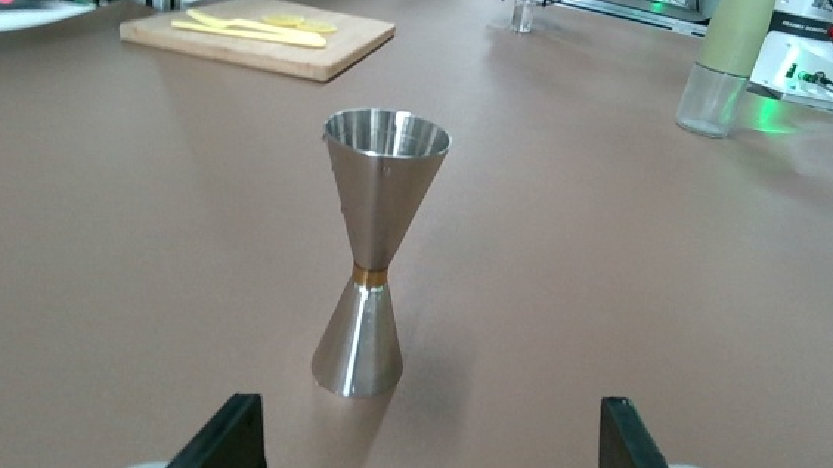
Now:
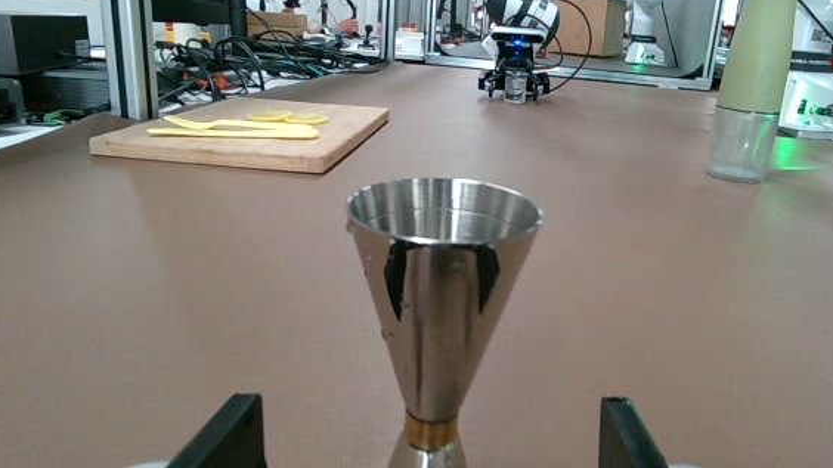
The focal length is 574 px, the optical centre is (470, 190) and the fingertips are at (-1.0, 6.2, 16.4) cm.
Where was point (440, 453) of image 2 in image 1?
[374, 292]
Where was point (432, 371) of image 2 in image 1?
[370, 237]
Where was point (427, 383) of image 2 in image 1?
[367, 245]
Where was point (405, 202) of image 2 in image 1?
[364, 125]
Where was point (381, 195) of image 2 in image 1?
[349, 119]
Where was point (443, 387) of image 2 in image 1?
[377, 248]
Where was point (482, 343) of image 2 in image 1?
[406, 224]
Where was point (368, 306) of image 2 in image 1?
[336, 192]
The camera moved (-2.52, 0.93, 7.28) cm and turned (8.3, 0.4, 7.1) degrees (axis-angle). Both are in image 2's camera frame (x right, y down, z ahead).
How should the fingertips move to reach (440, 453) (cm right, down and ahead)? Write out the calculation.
In image 1: (374, 292)
Lens distortion: small
With the camera's turn undone = (374, 292) rotated by (-8.3, -0.4, -7.1) degrees = (385, 393)
Shift in y = 393 - 453 = -60 px
Pixels from centre = 393 - 190 = 203 px
Depth = (focal length * move down - pixels from centre * move ahead) / shift = (574 * 0.93 - 203 * 7.28) / (-60) = (533.82 - 1477.84) / (-60) = -944.02 / (-60) = 15.7 cm
Right of the camera = (x - centre x) * depth / focal length = (440 - 470) * 15.7 / 574 = -0.8 cm
Down from the camera = (y - centre y) * depth / focal length = (453 - 190) * 15.7 / 574 = 7.2 cm
From the fingertips = (right, down, depth) - fingertips = (-0.8, 7.2, 15.7) - (-1.0, 6.2, 16.4) = (0.2, 1.0, -0.7) cm
Between the fingers? maybe
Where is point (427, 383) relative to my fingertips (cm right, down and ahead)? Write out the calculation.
In image 1: (367, 245)
Lens distortion: small
With the camera's turn undone = (367, 245) rotated by (-8.3, -0.4, -7.1) degrees = (373, 344)
Shift in x = 373 - 427 = -54 px
Pixels from centre = 373 - 470 = -97 px
Depth = (focal length * move right - pixels from centre * move ahead) / shift = (574 * (-2.52) - (-97) * 7.28) / (-54) = (-1446.48 - (-706.16)) / (-54) = -740.32 / (-54) = 13.7 cm
Right of the camera = (x - centre x) * depth / focal length = (427 - 470) * 13.7 / 574 = -1.0 cm
Down from the camera = (y - centre y) * depth / focal length = (383 - 190) * 13.7 / 574 = 4.6 cm
From the fingertips = (right, down, depth) - fingertips = (-1.0, 4.6, 13.7) - (-1.0, 6.2, 16.4) = (0.0, -1.6, -2.7) cm
Between the fingers? maybe
